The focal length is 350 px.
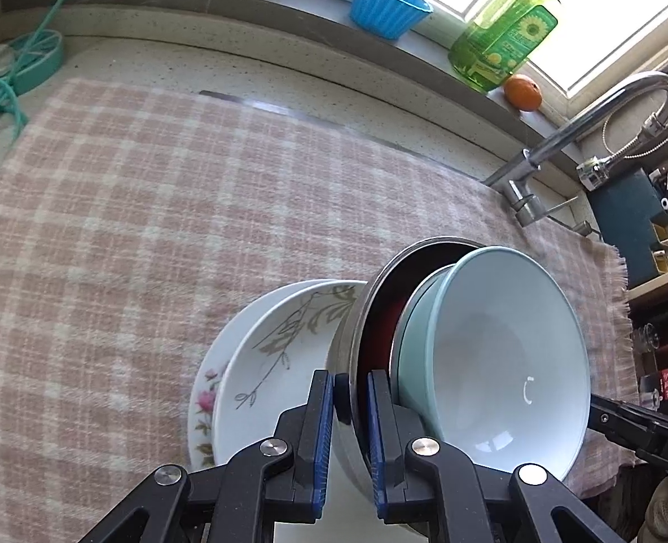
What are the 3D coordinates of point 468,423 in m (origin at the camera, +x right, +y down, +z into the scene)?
(0.063, 0.071, 0.143)

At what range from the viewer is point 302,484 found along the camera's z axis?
0.222ft

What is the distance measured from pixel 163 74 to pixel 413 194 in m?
0.328

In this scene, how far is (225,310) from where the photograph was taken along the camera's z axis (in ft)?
0.745

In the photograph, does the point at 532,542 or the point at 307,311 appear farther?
the point at 307,311

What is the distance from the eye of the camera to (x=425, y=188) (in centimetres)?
37.3

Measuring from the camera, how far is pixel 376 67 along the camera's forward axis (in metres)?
0.422

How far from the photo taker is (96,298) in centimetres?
19.1

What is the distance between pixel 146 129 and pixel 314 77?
0.875 ft

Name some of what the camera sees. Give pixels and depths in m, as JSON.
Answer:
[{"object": "pink checked cloth", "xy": [134, 231], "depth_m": 0.219}, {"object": "pale blue-green bowl", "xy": [495, 361], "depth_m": 0.157}, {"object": "dark red bowl", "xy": [385, 327], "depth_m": 0.127}, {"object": "steel bowl", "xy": [355, 310], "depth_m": 0.131}, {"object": "blue cup", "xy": [388, 11], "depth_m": 0.354}, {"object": "orange", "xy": [524, 91], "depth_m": 0.472}]

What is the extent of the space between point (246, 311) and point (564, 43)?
799mm

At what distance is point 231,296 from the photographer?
23.2 centimetres

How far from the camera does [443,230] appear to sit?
0.352m

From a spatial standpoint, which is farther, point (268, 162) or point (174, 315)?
point (268, 162)

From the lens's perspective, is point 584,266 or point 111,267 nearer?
point 111,267

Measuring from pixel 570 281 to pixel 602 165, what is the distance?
212mm

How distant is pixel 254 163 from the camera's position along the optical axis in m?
0.286

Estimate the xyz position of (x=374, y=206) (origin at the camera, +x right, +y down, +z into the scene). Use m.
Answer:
(0.038, -0.061, 0.323)
